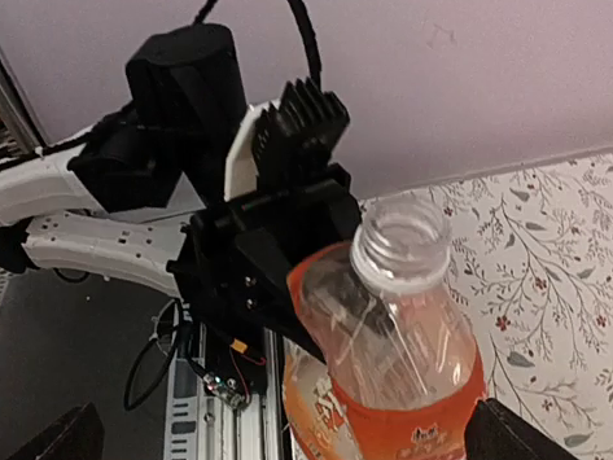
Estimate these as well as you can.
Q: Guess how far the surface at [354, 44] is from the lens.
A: 51.1 centimeters
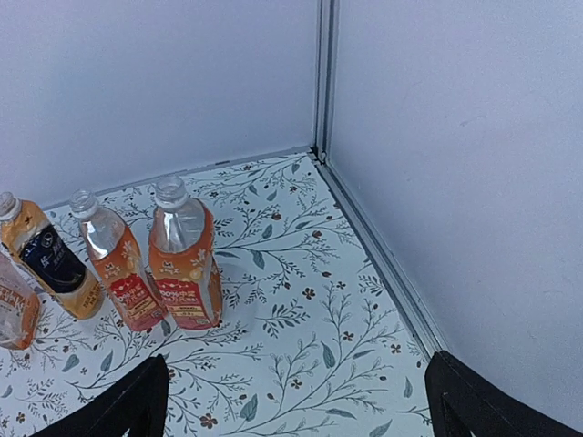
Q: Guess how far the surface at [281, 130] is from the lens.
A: 63.7 centimeters
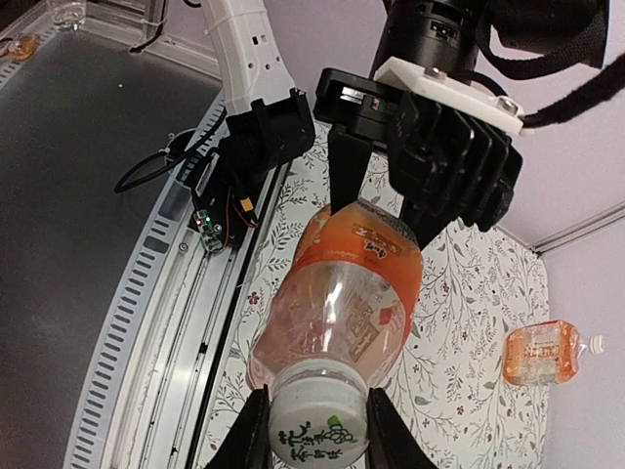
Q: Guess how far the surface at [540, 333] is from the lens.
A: 48.7 centimeters
